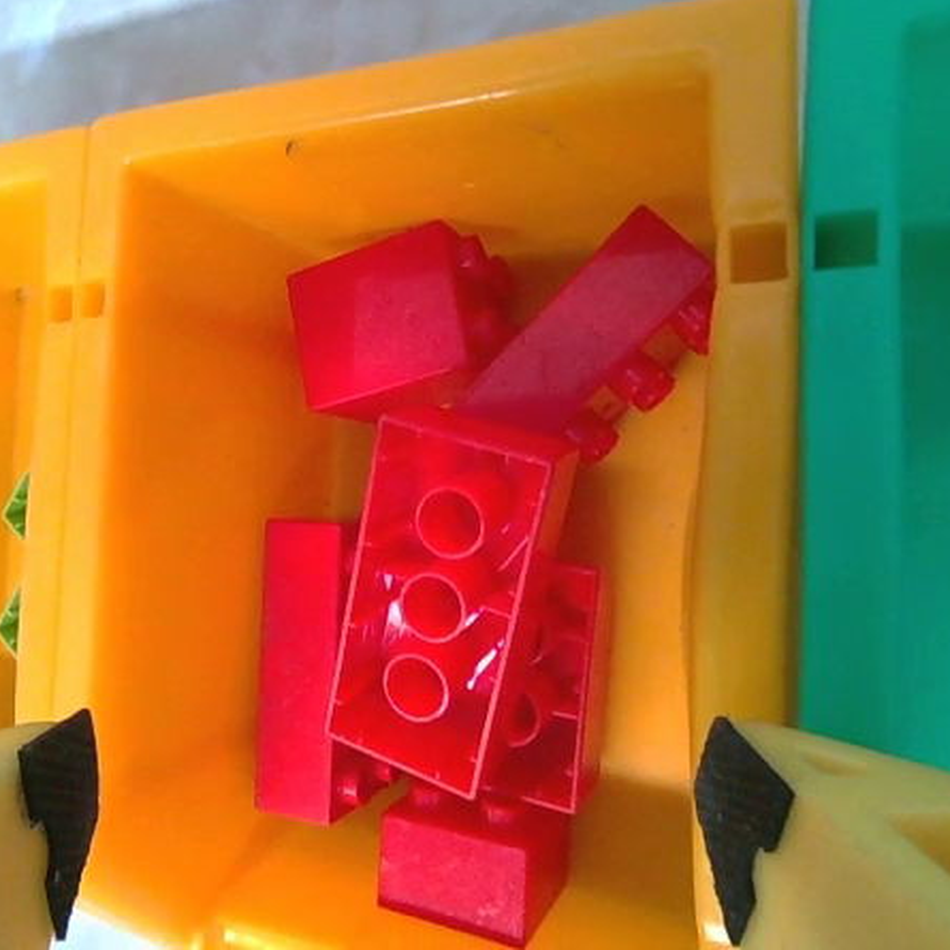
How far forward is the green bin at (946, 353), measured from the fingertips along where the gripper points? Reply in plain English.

In the gripper's forward direction, the gap from the tips to the green bin at (946, 353) measures 79 millimeters.

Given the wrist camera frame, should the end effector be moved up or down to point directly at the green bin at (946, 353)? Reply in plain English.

Seen from the hand camera, aiming at the green bin at (946, 353) calls for a shift up.

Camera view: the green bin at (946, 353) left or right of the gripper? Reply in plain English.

Compared with the jaws, the green bin at (946, 353) is off to the right.

